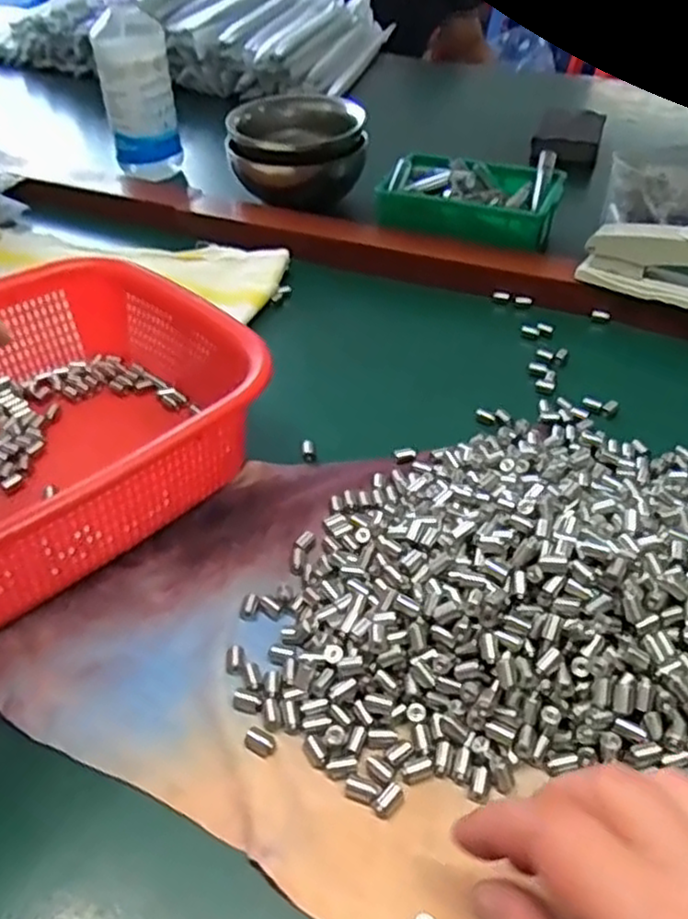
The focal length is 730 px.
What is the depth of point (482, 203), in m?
0.608
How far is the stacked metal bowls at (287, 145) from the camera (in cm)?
70.0
